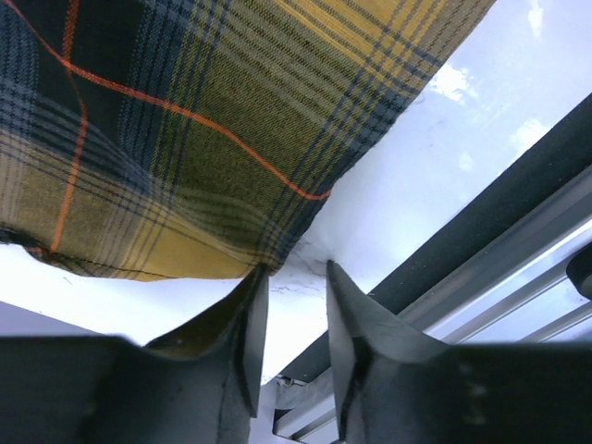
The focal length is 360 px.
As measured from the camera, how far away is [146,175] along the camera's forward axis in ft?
0.393

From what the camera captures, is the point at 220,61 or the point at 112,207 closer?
the point at 220,61

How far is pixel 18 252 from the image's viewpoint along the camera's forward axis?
157 millimetres

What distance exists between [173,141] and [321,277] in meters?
0.080

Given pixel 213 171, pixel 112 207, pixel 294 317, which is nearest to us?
pixel 213 171

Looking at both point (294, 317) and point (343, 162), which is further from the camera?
point (294, 317)

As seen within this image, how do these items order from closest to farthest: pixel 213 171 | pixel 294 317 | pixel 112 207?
1. pixel 213 171
2. pixel 112 207
3. pixel 294 317

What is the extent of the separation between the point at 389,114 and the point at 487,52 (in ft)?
0.095

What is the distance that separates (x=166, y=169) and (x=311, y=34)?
6.1 centimetres

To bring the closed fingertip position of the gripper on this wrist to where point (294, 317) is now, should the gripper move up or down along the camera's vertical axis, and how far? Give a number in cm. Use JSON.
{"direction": "down", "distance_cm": 2.7}

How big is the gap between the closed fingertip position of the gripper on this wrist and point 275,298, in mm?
25

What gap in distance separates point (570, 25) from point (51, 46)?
13.4cm

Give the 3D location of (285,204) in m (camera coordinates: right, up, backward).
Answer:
(-0.005, 0.006, -0.121)

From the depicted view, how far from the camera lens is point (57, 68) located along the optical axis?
0.329ft

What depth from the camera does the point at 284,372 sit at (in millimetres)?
238

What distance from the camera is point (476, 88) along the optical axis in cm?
10.1

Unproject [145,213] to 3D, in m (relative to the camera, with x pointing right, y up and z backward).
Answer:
(-0.058, 0.004, -0.135)

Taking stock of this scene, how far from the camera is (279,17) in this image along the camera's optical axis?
87mm

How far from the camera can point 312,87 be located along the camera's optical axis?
98 mm

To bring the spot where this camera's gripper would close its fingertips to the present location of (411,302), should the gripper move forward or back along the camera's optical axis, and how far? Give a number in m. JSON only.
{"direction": "forward", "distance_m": 0.032}

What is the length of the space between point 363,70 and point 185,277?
0.108m

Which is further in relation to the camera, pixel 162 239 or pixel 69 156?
pixel 162 239

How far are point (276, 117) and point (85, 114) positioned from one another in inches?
2.34

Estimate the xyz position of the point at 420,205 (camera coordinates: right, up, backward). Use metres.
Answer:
(0.042, 0.006, -0.127)

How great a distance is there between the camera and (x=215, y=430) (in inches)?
2.46

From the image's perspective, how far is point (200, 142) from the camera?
0.358 feet

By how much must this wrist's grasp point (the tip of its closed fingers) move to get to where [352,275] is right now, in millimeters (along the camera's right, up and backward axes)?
(23, -3, -2)
